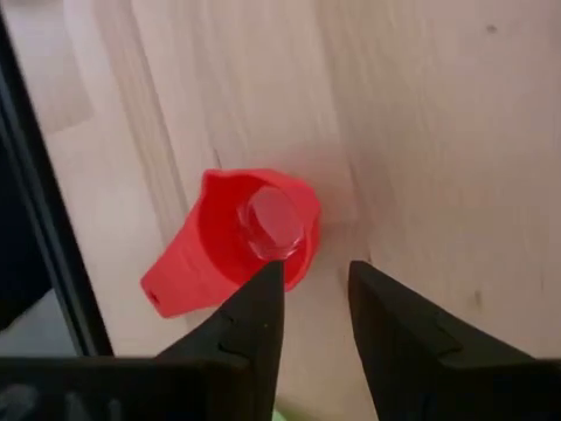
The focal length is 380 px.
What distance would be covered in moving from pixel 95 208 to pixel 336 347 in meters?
0.156

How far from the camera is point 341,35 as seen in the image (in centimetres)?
16.2

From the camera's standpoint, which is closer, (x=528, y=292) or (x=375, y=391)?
(x=375, y=391)

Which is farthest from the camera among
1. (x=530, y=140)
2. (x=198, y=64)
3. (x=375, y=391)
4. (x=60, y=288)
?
(x=60, y=288)

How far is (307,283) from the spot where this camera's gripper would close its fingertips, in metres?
0.081

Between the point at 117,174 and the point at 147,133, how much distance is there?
31 mm

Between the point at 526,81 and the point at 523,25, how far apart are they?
2.1 centimetres

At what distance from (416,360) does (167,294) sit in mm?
150

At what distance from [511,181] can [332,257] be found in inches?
3.26

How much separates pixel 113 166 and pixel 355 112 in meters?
0.135

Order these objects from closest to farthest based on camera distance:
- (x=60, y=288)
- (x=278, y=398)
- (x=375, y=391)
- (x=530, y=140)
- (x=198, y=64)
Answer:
1. (x=375, y=391)
2. (x=530, y=140)
3. (x=198, y=64)
4. (x=278, y=398)
5. (x=60, y=288)

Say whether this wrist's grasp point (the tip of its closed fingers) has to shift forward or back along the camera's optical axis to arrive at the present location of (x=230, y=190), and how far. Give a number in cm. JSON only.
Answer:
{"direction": "forward", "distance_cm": 6.2}

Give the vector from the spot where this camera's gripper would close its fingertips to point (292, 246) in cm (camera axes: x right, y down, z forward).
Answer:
(-0.7, -0.2, 6.8)

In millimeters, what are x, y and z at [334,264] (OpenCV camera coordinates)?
(26, 26, 182)

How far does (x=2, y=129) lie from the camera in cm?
23.0

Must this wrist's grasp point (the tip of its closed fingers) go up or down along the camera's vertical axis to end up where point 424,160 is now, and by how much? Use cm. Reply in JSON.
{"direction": "up", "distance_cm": 4.0}

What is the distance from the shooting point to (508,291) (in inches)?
6.29

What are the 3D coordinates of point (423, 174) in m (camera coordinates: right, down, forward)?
(0.062, -0.015, 0.162)

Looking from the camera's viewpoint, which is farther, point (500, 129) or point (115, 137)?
point (115, 137)

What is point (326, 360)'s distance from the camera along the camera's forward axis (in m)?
0.193

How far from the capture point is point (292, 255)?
173 mm

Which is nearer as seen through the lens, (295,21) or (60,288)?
(295,21)

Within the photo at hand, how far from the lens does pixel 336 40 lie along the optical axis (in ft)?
0.534

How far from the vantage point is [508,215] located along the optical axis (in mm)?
154

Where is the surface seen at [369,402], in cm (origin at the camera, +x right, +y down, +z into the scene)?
(4.5, 9.7, 19.0)

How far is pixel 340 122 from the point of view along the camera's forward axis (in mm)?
168

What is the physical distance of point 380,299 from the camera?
79 millimetres
